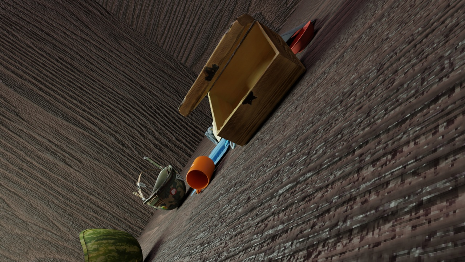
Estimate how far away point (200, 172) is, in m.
1.09
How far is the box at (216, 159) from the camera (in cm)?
126.3
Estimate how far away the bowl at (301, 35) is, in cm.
108.0
